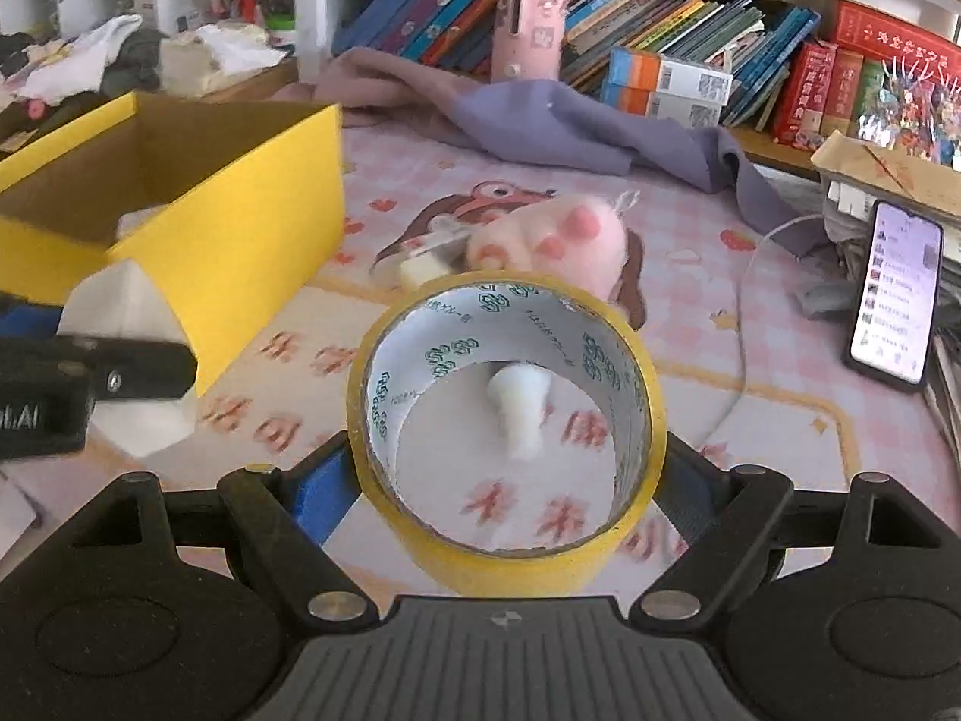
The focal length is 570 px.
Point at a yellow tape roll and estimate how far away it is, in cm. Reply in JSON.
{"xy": [505, 432], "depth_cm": 30.4}
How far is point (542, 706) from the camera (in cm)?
4.2
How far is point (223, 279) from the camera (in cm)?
29.7
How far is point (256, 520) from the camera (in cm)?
7.3
